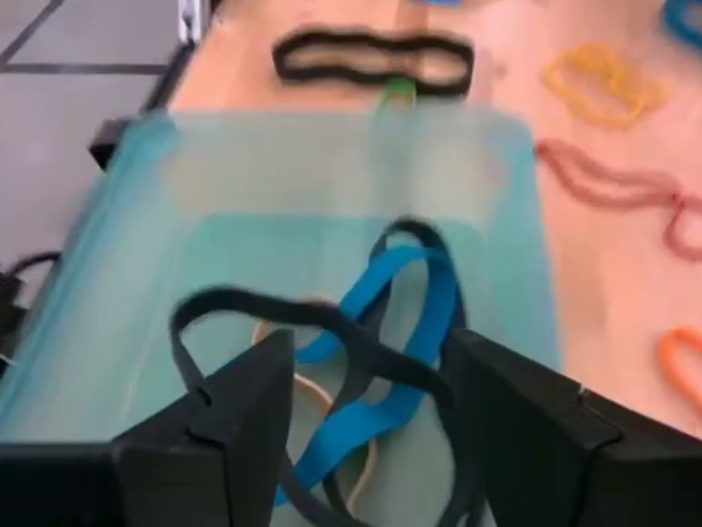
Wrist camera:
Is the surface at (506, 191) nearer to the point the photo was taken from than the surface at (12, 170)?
yes

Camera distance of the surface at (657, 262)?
242 mm

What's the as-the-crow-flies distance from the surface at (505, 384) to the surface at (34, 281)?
265 mm

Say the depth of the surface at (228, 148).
244 mm

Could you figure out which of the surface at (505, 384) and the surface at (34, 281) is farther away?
the surface at (34, 281)

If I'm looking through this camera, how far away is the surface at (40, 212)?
1389 mm

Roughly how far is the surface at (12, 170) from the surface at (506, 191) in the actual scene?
1761 mm

